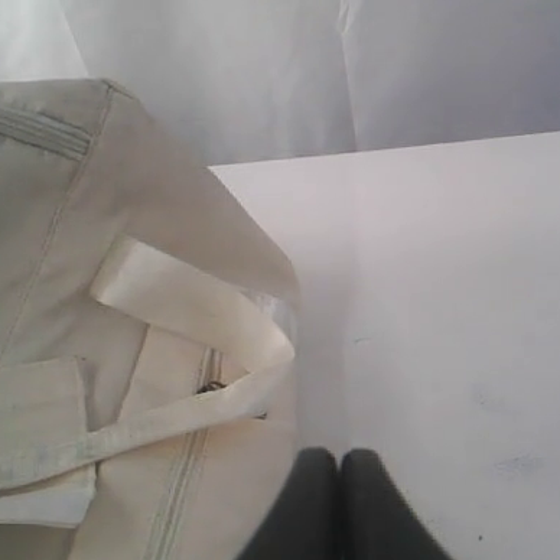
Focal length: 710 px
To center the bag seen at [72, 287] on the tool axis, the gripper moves 13.4cm left and 4.6cm down.
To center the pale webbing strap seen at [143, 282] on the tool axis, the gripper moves 9.4cm left and 4.1cm down.
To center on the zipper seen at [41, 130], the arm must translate left.
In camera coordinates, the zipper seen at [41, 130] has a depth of 36.5cm.
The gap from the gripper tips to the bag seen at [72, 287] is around 29.9cm.
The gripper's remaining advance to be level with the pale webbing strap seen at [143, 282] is 25.7cm.
